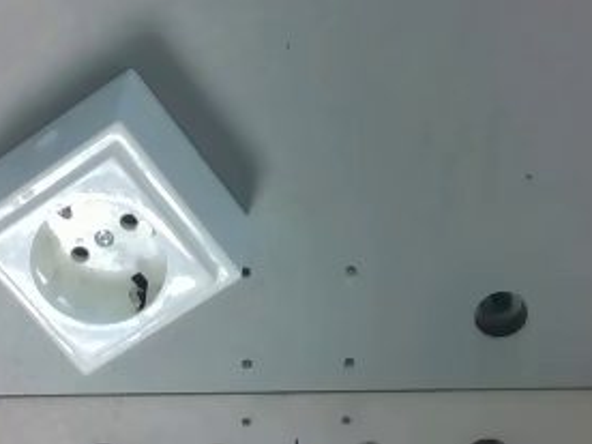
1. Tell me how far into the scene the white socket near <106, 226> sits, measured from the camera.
39.4 cm.
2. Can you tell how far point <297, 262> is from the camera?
43.7 cm.
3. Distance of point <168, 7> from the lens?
39.9 cm.
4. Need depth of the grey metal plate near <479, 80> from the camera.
41.3 cm.
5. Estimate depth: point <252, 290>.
44.1 cm.
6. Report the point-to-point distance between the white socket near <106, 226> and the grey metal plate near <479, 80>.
12.3 cm.
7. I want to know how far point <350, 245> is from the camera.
43.5 cm.
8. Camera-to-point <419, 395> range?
46.1 cm.
